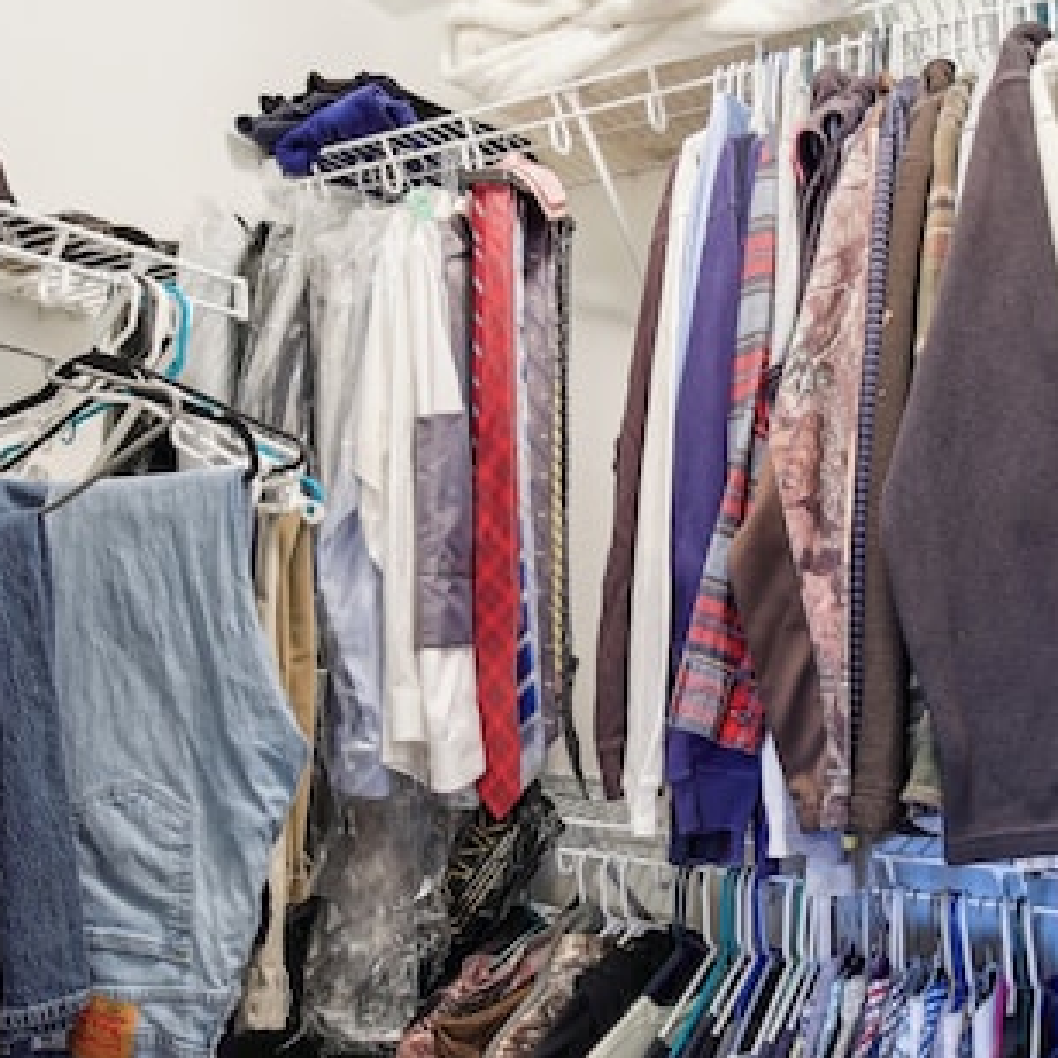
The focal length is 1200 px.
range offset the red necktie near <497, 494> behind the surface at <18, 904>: 0.35 m
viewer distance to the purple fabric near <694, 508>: 1.20 m
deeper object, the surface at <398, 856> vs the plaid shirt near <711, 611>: The surface at <398, 856>
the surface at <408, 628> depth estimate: 1.36 m
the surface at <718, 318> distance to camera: 1.23 m
